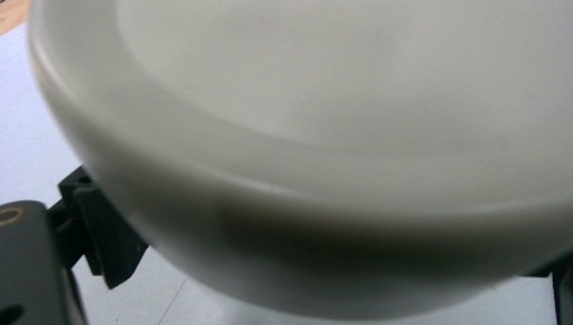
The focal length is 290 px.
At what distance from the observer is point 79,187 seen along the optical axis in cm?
7.0

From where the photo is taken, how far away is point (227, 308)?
0.536 feet

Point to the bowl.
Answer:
[325, 136]

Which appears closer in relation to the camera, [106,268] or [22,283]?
[22,283]

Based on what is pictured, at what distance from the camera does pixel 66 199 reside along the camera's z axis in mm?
72

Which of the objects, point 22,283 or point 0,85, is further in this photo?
point 0,85

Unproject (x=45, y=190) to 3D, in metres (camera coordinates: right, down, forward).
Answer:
(-0.166, 0.019, 0.201)

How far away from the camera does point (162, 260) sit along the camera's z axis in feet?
0.581

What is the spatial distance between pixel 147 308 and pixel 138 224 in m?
0.112

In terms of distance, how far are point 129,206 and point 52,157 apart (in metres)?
0.192

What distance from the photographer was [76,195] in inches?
2.72

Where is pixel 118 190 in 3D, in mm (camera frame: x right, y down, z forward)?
(-44, 7, 77)

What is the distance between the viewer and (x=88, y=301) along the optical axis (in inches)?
6.40

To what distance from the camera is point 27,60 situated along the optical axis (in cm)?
27.5

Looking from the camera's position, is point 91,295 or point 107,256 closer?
point 107,256

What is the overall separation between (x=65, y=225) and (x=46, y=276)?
20 millimetres

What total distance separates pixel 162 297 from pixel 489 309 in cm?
18.8

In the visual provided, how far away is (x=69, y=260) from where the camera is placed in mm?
67
